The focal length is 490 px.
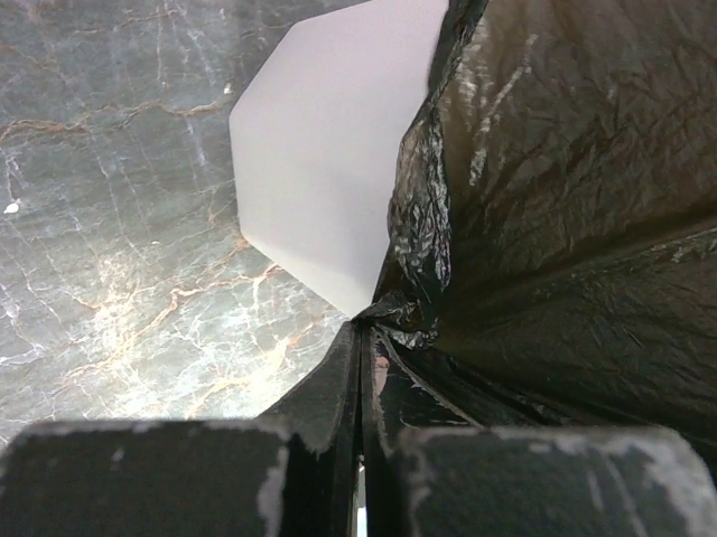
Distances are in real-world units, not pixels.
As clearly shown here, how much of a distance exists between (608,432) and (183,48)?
235mm

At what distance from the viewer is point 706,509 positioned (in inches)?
1.16

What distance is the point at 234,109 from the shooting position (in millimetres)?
242

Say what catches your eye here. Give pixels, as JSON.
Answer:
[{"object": "white trash bin", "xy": [322, 168]}]

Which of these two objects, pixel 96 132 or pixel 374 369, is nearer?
pixel 374 369

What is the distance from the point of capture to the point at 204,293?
0.259 meters

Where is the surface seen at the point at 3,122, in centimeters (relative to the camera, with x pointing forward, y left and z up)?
(18.1, 13.2, 5.4)

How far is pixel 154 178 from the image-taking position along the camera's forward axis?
0.224 metres

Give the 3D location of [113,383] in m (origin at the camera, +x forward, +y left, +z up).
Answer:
(0.238, 0.120, -0.056)

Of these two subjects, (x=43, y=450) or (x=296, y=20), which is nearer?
(x=43, y=450)

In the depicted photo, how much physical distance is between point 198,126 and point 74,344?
11.5 cm

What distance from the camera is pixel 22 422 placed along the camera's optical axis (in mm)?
215

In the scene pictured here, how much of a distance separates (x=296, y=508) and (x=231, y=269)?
0.237 meters

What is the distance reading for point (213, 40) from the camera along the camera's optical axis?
225 mm

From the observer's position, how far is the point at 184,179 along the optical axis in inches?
9.23

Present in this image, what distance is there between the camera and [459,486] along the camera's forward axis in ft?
0.100

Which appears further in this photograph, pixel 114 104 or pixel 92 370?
pixel 92 370
